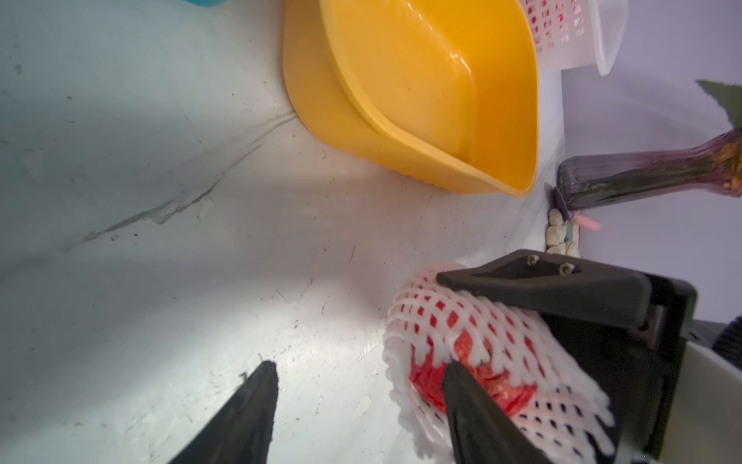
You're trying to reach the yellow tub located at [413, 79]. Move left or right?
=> I'm going with right.
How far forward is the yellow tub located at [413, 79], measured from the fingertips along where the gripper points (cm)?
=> Something like 19.8 cm.
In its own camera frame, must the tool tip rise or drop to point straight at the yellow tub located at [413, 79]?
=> I'd say up.
